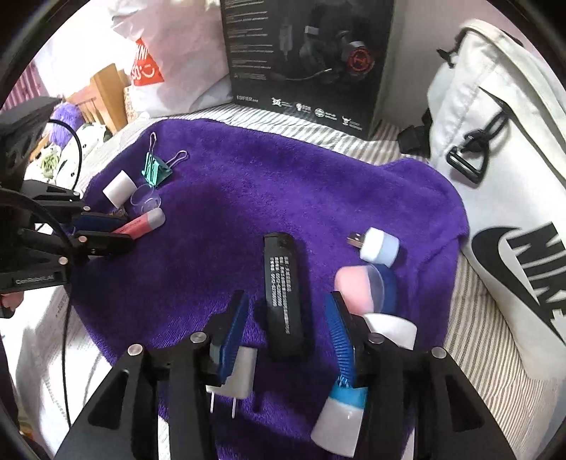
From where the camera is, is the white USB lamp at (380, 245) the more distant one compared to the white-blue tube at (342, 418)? yes
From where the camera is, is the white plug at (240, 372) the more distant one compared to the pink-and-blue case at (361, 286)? no
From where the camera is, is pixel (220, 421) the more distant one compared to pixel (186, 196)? no
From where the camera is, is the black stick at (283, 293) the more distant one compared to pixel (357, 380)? yes
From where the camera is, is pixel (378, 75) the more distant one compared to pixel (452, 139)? yes
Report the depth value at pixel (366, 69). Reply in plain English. From the lens, pixel (366, 69) is about 15.9 centimetres away.
